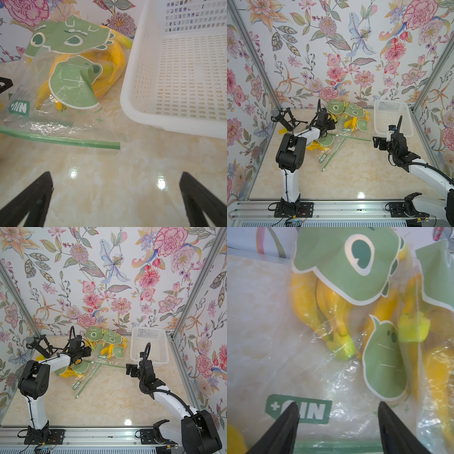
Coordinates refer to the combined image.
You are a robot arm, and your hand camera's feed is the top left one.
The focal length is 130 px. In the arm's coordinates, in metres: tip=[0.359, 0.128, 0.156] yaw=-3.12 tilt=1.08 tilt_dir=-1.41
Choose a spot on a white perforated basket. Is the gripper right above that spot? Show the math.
White perforated basket: pixel (176, 127)
Going straight down, the gripper lands at: (139, 192)
Gap right in the picture ≈ 0.059 m
Gap up in the picture ≈ 0.056 m
Picture right, in the arm's axes = (cos(yaw), sin(yaw)) = (cos(-3.12), sin(-3.12)) = (-1.000, -0.022)
Picture up, in the arm's axes = (-sin(yaw), cos(yaw)) = (0.022, -1.000)
Move = gap right × picture right + gap up × picture up = 0.059 × (-1.000, -0.022) + 0.056 × (0.022, -1.000) = (-0.058, -0.057) m
New position = tip + move = (0.359, 0.128) + (-0.058, -0.057) = (0.301, 0.071) m
Length of the move = √((-0.058)² + (-0.057)²) = 0.081 m
Lined up (within 0.02 m)? 0.081 ≥ 0.02, so no
